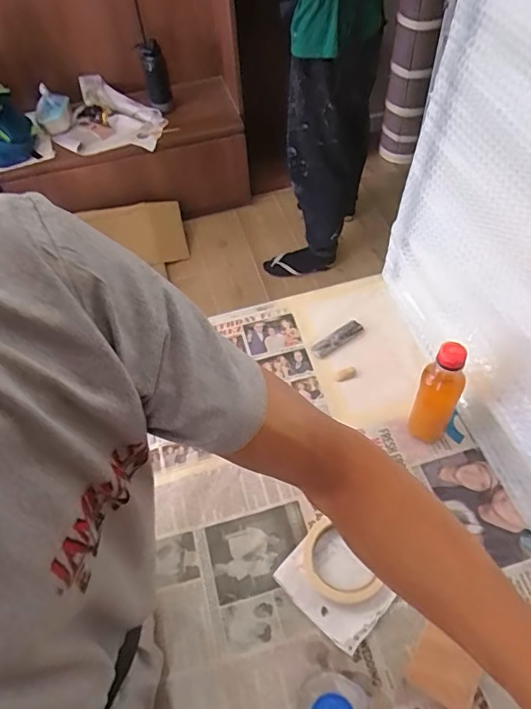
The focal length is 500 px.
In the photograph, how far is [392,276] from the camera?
0.824m

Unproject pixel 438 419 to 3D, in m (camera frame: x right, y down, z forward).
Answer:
(0.220, 0.083, 0.640)

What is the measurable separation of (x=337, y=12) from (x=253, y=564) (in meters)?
1.289

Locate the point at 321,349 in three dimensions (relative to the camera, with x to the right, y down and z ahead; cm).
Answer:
(8.7, -0.8, 78.1)

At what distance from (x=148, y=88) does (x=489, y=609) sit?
223.9cm

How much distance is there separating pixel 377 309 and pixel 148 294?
627 millimetres

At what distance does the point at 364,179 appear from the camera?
2.565m

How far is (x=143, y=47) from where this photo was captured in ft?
6.548

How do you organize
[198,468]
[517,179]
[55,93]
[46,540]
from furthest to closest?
1. [55,93]
2. [198,468]
3. [517,179]
4. [46,540]

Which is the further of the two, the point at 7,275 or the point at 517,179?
the point at 517,179

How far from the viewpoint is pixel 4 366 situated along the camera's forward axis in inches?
8.03

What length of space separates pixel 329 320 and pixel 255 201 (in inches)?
63.57

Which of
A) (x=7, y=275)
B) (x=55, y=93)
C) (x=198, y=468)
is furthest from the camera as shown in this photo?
(x=55, y=93)

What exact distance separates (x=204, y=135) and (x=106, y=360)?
199.7 centimetres

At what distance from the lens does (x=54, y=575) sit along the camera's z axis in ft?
0.813

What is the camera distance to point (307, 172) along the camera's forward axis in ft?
5.595

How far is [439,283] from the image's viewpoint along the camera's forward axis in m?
0.688

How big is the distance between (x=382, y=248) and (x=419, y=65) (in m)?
0.749

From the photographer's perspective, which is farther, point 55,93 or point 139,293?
point 55,93

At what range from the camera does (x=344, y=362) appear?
768mm

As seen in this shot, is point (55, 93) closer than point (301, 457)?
No

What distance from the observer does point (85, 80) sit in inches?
82.48

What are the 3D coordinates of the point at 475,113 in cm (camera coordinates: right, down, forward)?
(23.4, -26.7, 55.9)
